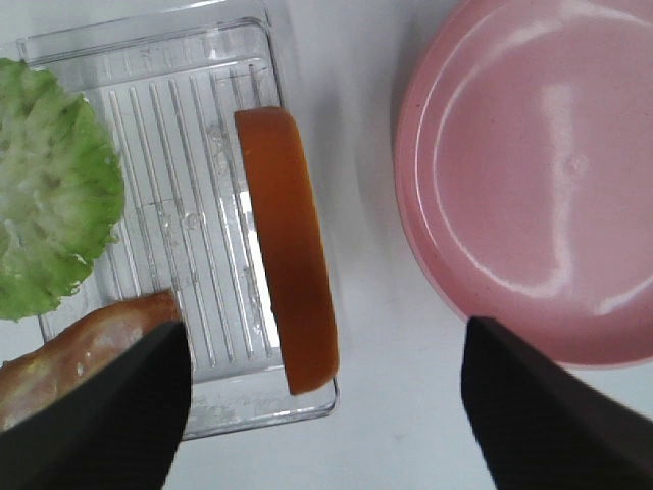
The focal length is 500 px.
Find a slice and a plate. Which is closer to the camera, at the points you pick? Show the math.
Slice: pixel (270, 142), depth: about 14.9 cm
Plate: pixel (524, 142), depth: about 27.3 cm
Comparison: 14.9 < 27.3
Closer to the camera: slice
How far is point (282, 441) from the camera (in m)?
0.297
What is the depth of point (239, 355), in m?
0.291
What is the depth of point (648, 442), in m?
0.070
